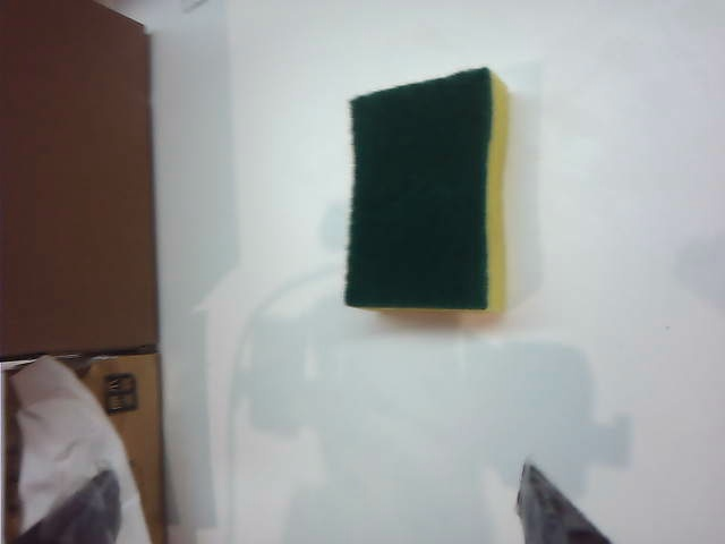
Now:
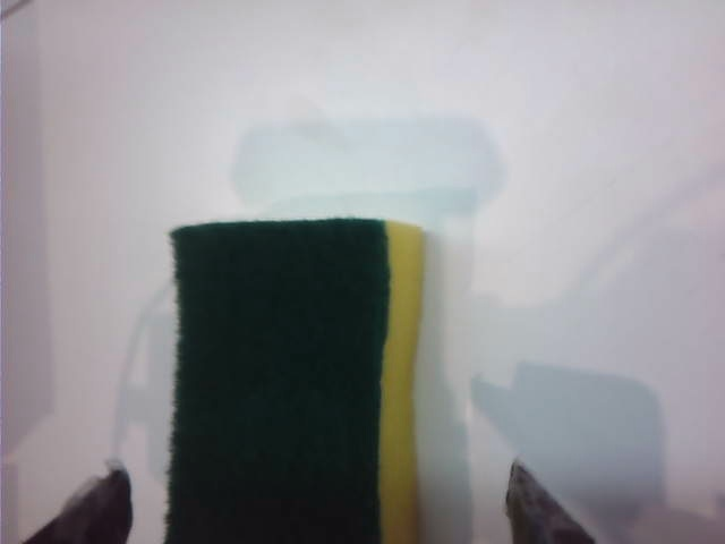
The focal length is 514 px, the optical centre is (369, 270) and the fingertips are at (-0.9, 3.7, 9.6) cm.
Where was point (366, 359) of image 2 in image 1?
[478, 151]
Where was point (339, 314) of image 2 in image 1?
[460, 127]
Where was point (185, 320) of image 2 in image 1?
[359, 154]
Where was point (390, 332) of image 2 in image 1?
[492, 135]
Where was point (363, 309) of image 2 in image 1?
[476, 121]
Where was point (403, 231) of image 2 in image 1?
[498, 78]
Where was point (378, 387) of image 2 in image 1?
[488, 167]
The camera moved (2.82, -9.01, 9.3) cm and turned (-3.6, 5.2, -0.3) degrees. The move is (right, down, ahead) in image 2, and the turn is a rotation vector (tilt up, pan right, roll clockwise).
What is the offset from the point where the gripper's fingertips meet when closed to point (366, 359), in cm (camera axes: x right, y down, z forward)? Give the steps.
Same point in image 1: (478, 151)
Lens distortion: small
With the camera's turn undone = (478, 151) rotated by (3.6, -5.2, 0.3) degrees = (432, 119)
Disparity in y = 119 − 359 = -240 px
Pixels from centre = 119 − 270 = -151 px
Depth = (focal length × move down − pixels from centre × move ahead) ÷ disparity = (514 × (-9.01) − (-151) × 9.3) ÷ (-240) = (-4631.14 − (-1404.3)) ÷ (-240) = -3226.84 ÷ (-240) = 13.4 cm
Right of the camera = (x − centre x) × depth ÷ focal length = (366 − 369) × 13.4 ÷ 514 = -0.1 cm
Down from the camera = (y − centre y) × depth ÷ focal length = (359 − 270) × 13.4 ÷ 514 = 2.3 cm
From the fingertips = (right, down, depth) − fingertips = (-0.1, 2.3, 13.4) − (-0.9, 3.7, 9.6) = (0.8, -1.4, 3.8) cm
Between the fingers? no
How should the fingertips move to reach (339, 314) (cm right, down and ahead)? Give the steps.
Same point in image 1: (460, 127)
Lens distortion: small
With the camera's turn undone = (460, 127) rotated by (3.6, -5.2, 0.3) degrees = (415, 94)
Disparity in y = 94 − 314 = -220 px
Pixels from centre = 94 − 270 = -176 px
Depth = (focal length × move down − pixels from centre × move ahead) ÷ disparity = (514 × (-9.01) − (-176) × 9.3) ÷ (-220) = (-4631.14 − (-1636.8)) ÷ (-220) = -2994.34 ÷ (-220) = 13.6 cm
Right of the camera = (x − centre x) × depth ÷ focal length = (339 − 369) × 13.6 ÷ 514 = -0.8 cm
Down from the camera = (y − centre y) × depth ÷ focal length = (314 − 270) × 13.6 ÷ 514 = 1.2 cm
From the fingertips = (right, down, depth) − fingertips = (-0.8, 1.2, 13.6) − (-0.9, 3.7, 9.6) = (0.1, -2.5, 4.0) cm
Between the fingers? no
